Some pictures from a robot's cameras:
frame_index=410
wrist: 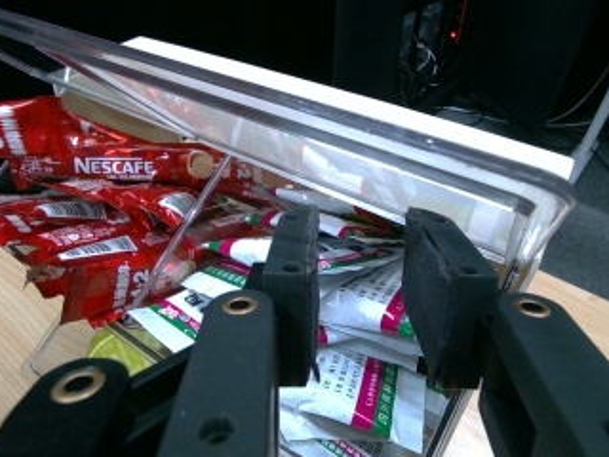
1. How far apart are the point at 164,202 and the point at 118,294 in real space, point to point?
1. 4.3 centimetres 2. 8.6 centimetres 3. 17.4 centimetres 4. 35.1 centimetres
1
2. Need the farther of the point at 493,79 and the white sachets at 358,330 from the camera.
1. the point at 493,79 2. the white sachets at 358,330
1
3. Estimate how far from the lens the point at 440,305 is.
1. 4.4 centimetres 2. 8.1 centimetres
2
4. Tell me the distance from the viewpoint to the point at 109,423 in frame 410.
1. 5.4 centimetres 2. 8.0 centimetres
1
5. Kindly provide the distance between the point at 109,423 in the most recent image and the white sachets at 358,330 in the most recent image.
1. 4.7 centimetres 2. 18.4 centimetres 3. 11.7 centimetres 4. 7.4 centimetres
3
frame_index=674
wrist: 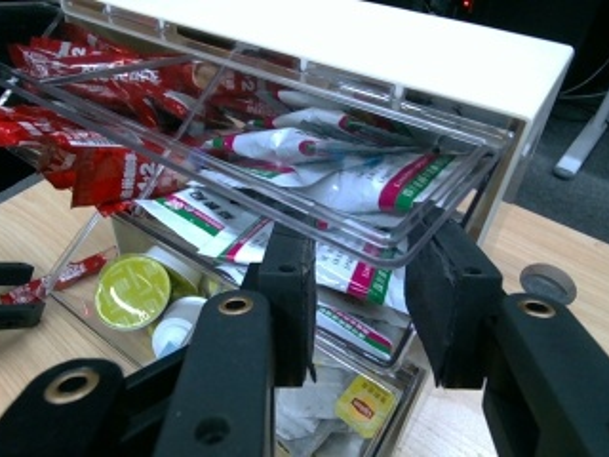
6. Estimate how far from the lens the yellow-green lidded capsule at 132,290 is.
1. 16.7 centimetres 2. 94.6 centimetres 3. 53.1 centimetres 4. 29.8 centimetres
4
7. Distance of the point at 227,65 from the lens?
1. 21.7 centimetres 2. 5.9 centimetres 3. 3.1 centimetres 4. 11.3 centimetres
1
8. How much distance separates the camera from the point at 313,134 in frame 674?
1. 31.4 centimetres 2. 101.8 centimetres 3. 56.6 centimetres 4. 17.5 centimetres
4
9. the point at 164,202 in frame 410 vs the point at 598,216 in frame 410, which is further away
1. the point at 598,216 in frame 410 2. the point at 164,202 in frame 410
1
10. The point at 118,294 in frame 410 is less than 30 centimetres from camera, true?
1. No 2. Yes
2
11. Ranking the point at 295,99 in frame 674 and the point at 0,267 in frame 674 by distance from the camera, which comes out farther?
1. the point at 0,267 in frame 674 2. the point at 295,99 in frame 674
1
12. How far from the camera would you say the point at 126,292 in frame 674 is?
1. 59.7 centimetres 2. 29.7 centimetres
2
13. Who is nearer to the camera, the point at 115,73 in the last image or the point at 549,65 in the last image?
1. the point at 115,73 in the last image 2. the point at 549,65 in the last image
2
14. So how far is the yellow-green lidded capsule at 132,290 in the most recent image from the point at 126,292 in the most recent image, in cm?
0.4 centimetres
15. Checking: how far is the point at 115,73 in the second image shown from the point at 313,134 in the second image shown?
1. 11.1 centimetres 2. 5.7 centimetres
1
